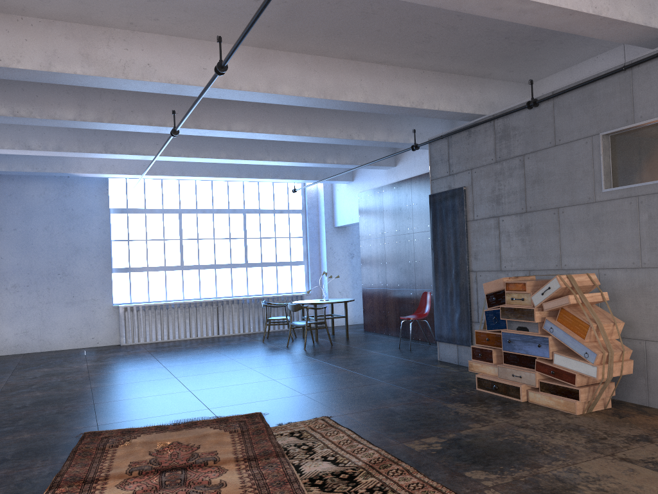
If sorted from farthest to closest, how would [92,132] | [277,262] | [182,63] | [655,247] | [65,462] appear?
[277,262]
[92,132]
[182,63]
[655,247]
[65,462]

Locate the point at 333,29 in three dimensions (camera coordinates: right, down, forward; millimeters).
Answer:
(-213, -2415, 5993)

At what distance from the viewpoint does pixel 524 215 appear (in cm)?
688

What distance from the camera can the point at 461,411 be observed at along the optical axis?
5.58 metres

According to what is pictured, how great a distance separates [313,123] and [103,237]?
6.32 m

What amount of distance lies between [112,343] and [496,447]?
10.2 meters

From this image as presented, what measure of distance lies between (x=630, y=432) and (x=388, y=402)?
236 cm

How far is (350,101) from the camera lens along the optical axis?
689 cm

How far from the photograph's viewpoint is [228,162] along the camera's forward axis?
33.9 feet

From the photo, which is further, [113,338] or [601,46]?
[113,338]

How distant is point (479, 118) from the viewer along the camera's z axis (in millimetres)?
7572

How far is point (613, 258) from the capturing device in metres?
5.77

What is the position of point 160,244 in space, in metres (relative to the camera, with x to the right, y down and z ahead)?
(-4.41, -0.34, 13.02)

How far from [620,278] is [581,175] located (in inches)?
46.4

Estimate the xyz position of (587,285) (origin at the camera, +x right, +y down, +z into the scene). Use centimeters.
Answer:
(228, 26, 554)

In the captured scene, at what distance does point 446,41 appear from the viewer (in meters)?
6.44

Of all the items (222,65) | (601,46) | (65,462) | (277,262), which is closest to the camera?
(65,462)

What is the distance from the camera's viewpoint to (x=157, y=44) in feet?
19.4

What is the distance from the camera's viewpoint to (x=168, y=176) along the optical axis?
11.5m

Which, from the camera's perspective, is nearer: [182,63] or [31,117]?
[182,63]

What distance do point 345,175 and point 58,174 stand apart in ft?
19.5

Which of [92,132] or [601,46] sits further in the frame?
[92,132]

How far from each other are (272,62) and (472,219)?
3.33 m
